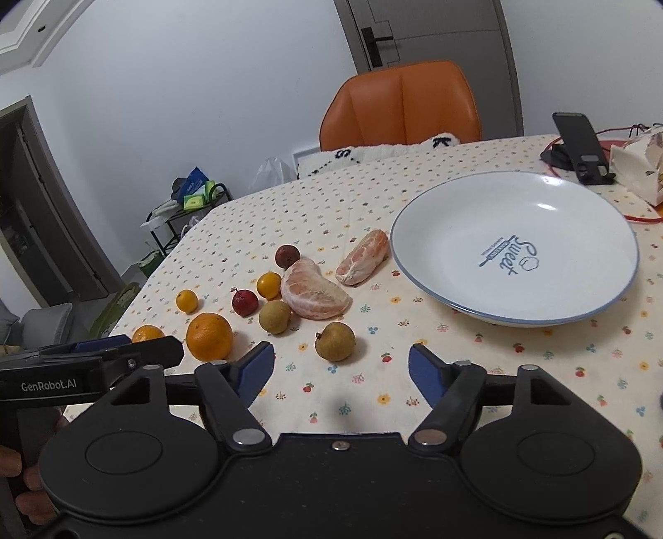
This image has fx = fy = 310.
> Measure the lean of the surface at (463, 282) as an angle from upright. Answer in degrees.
88
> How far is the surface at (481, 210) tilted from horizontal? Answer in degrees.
30
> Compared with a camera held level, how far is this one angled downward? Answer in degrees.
34
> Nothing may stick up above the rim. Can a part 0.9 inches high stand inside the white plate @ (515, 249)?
yes
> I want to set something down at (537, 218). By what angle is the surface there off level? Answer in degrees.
18
